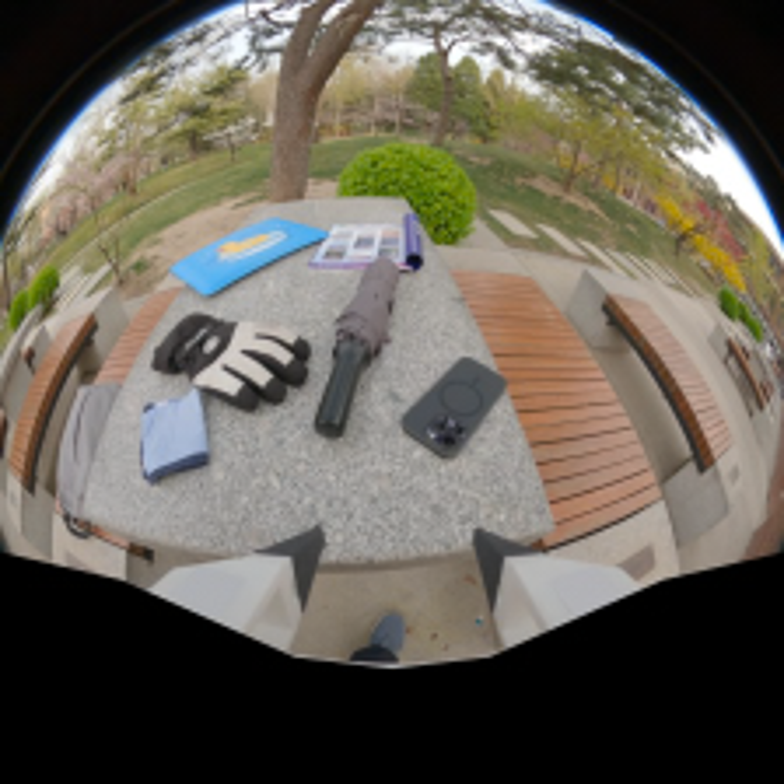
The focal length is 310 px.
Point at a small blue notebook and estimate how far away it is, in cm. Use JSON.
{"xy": [218, 264], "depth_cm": 53.7}
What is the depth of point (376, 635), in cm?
67.6
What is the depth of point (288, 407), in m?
0.340
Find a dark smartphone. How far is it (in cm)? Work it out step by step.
Position in the image: (446, 418)
Endpoints: (435, 386), (475, 426)
Apparent size = sqrt((475 - 435)^2 + (426 - 386)^2) = 57 px
Real size ≈ 6.6 cm
Depth = focal length * real size / apparent size = 310 * 6.6 / 57 = 35.9 cm
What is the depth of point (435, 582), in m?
0.847
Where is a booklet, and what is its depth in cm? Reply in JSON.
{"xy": [348, 246], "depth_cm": 62.2}
